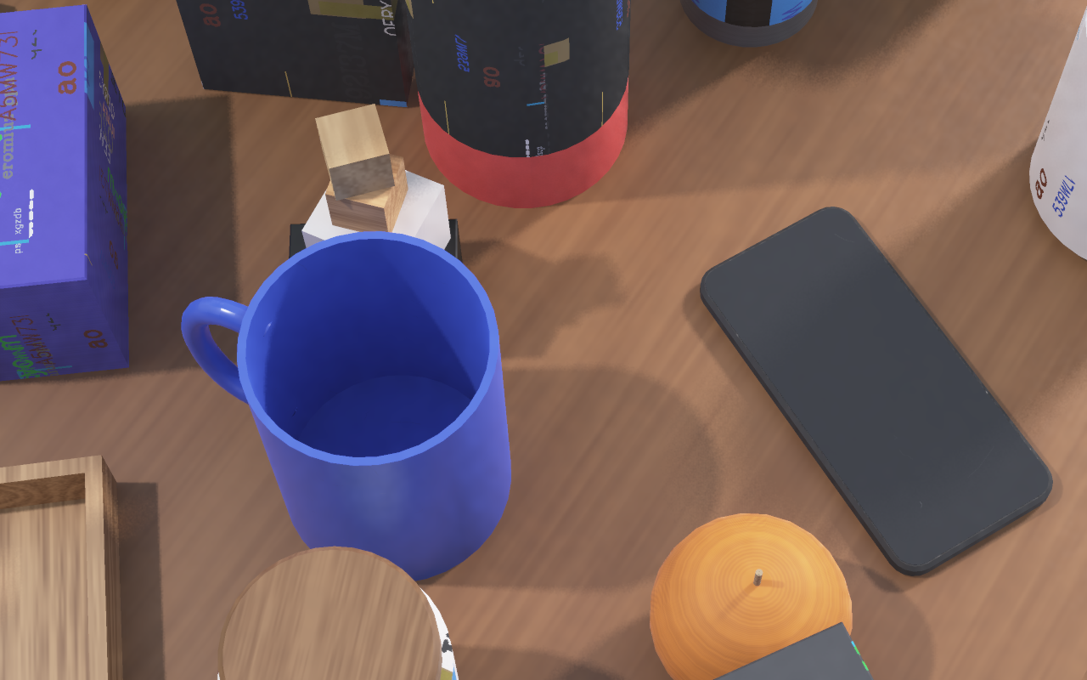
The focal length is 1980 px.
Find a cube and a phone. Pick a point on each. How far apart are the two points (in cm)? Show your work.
Cube: at (355, 151), depth ≈ 70.2 cm
Phone: at (875, 390), depth ≈ 78.1 cm
Gap in the image plane ≈ 21.6 cm
Depth gap = 78.1 - 70.2 = 7.9 cm
Straight-line distance = sqrt(gap in the image plane^2 + depth gap^2) = sqrt(21.6^2 + 7.9^2) = 23.0 cm
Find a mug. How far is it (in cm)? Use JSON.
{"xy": [370, 388], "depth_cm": 79.1}
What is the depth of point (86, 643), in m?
0.747
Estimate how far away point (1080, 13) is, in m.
0.870
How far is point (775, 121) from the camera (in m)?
0.849
